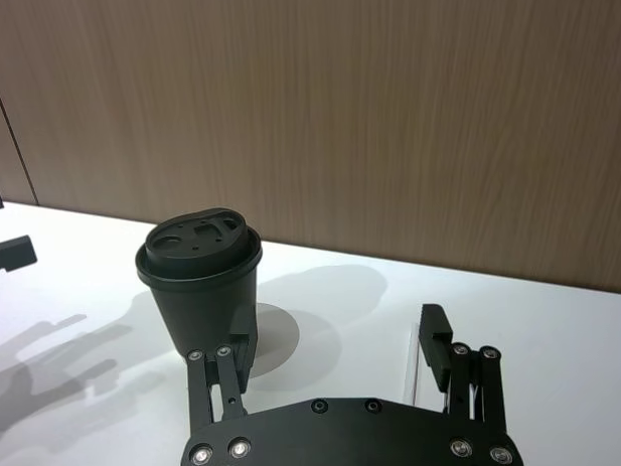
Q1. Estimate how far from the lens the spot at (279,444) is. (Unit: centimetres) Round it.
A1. 11

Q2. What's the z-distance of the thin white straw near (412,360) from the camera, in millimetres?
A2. 314

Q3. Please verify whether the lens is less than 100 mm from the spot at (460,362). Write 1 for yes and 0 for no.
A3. 0

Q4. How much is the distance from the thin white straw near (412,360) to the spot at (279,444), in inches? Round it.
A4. 9

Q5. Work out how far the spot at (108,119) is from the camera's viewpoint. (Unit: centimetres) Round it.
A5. 49

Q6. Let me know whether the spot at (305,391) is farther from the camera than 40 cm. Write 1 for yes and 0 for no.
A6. 0

